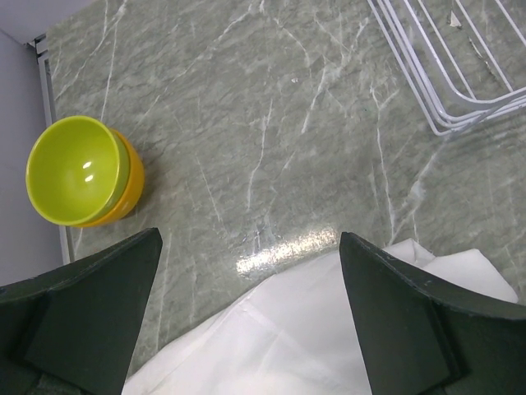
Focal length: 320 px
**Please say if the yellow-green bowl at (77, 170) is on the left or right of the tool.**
left

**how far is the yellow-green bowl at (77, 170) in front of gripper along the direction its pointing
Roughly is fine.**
17 centimetres

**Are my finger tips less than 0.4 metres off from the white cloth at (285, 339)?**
yes

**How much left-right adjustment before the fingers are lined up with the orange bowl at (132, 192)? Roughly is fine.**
13 centimetres to the left

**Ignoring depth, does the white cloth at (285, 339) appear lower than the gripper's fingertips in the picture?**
yes

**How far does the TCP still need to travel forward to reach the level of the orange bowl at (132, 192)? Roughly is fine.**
14 centimetres

